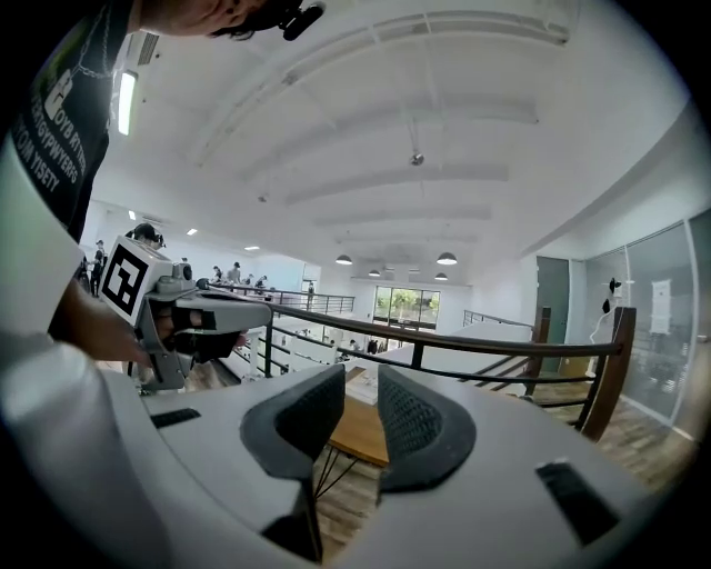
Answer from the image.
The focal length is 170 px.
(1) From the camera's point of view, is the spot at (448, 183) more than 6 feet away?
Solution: yes
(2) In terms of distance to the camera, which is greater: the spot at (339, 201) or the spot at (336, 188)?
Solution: spot at (339, 201)
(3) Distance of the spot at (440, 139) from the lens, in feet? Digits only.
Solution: 6.9
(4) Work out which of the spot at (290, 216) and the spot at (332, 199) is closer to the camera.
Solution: spot at (332, 199)
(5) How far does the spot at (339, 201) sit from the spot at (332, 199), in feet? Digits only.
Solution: 0.7
